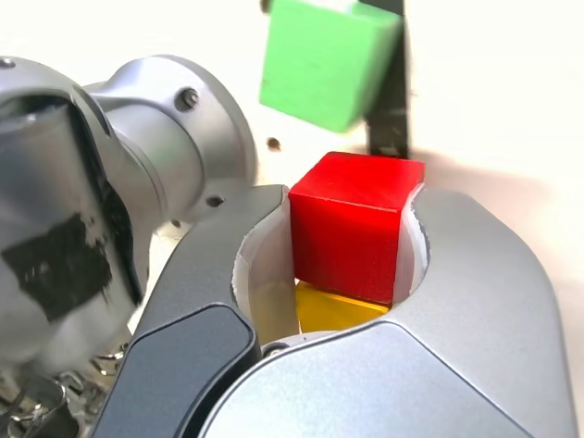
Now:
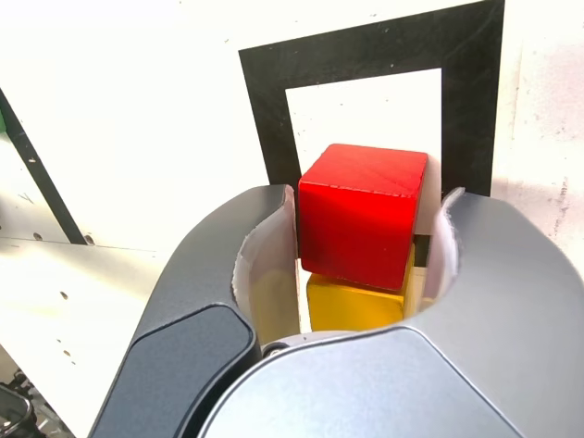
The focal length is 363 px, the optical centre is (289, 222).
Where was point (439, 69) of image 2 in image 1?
out of view
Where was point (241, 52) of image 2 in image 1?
out of view
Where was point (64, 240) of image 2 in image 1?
hidden
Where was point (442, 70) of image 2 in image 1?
out of view
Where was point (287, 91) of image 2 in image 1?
out of view
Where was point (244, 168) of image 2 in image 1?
out of view
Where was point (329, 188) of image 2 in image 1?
moved
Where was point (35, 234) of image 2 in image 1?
hidden
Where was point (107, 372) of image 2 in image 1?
hidden
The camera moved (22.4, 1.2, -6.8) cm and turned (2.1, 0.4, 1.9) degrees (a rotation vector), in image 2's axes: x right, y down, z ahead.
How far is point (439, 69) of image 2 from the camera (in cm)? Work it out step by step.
Same point in image 1: out of view, so can't triangulate
Estimated depth ≈ 12.8 cm
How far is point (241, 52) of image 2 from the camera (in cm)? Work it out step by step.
Same point in image 1: out of view, so can't triangulate
Estimated depth ≈ 15.3 cm
